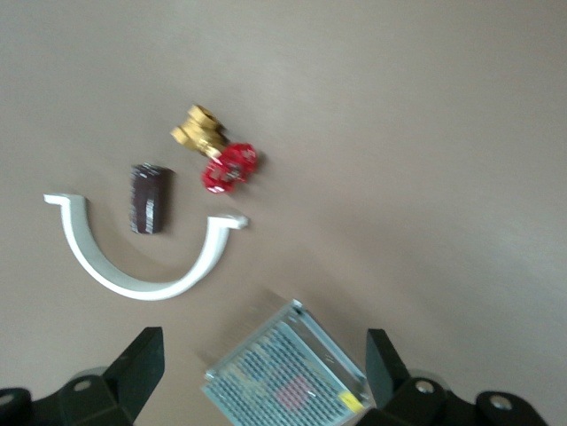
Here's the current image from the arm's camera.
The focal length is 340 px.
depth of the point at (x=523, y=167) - 26.9 centimeters
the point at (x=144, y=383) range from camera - 13.1 centimeters
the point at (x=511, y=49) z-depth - 25.8 centimeters
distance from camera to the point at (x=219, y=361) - 34.6 centimeters
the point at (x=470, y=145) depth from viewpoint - 27.4 centimeters
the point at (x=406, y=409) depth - 9.3 centimeters
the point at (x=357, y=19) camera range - 27.4 centimeters
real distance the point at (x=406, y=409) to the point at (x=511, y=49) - 28.0 centimeters
